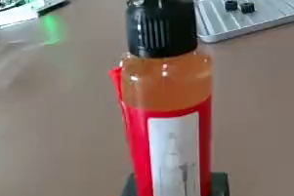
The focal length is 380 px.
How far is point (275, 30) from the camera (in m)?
0.51
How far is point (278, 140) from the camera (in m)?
0.30
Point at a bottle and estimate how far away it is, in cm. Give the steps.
Location: (166, 113)
Endpoints: (119, 93), (211, 93)
Size in the image = 211 - 119 = 92 px
Real size ≈ 2.9 cm
Depth = focal length × real size / size in the image = 380 × 2.9 / 92 = 12.0 cm
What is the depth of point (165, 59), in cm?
11.4
